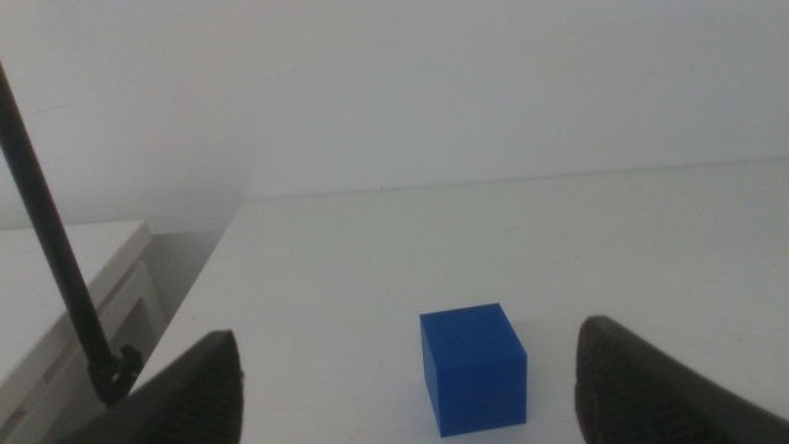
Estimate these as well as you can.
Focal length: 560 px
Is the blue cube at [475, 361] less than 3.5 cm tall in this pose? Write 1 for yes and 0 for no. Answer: 0
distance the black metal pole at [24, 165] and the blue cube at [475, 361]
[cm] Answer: roughly 34.9 cm
